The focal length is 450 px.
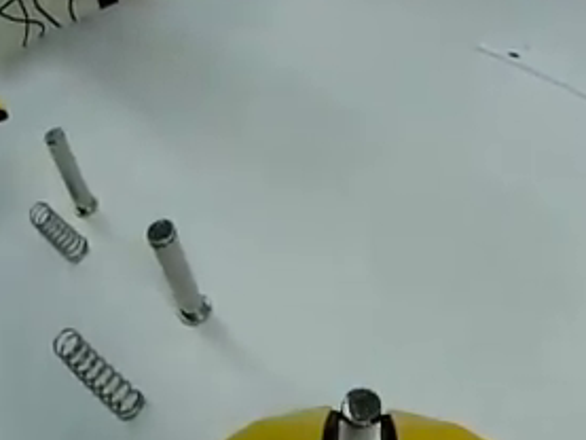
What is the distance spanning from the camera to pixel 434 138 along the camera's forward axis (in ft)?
0.97

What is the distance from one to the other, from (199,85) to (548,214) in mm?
285

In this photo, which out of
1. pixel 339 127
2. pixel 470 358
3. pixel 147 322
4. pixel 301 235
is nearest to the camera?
pixel 470 358

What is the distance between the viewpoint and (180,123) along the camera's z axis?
321 mm

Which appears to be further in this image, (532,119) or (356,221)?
(532,119)

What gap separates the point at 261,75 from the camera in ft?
1.20

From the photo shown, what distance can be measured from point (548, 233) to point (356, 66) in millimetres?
221

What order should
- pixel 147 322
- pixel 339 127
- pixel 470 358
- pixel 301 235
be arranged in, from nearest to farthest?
pixel 470 358
pixel 147 322
pixel 301 235
pixel 339 127

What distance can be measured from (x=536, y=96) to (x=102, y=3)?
2.225ft

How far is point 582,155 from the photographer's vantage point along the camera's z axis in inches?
11.03

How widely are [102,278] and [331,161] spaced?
155 mm

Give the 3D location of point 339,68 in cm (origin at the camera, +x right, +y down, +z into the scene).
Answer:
(3.8, -13.1, 37.0)

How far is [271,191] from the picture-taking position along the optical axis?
0.27 m

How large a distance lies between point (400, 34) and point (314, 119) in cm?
18.3

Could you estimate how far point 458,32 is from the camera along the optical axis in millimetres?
429

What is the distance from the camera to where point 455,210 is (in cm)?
24.7

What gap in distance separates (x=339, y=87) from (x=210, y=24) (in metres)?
0.20

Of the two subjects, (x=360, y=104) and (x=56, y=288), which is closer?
(x=56, y=288)

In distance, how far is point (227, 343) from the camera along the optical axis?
0.20 m

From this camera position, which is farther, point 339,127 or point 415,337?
point 339,127

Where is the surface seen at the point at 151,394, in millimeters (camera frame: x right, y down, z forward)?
(-65, 77, 182)

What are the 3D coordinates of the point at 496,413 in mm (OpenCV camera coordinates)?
(84, 84, 164)

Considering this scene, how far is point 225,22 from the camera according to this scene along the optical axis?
460 mm
